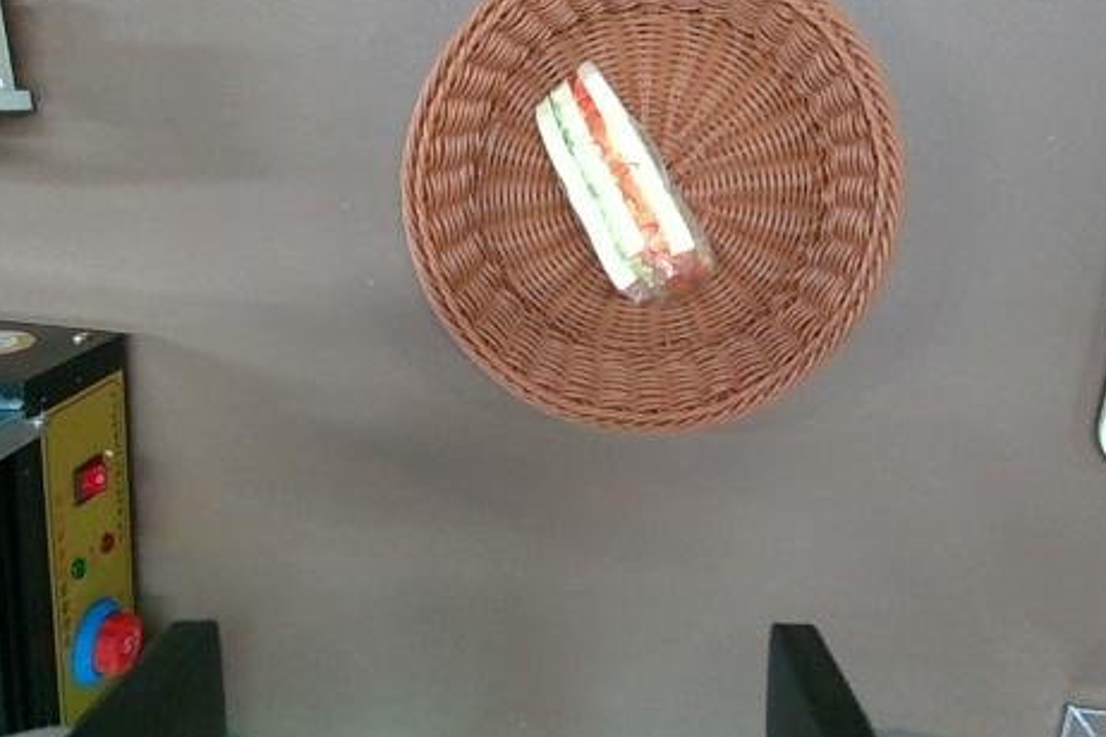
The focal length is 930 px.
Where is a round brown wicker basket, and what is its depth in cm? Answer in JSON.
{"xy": [494, 305], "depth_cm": 60.0}
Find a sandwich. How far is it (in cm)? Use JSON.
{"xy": [621, 185], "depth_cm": 50.3}
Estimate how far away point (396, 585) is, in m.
0.69
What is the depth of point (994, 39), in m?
0.57
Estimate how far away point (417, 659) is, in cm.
70.0
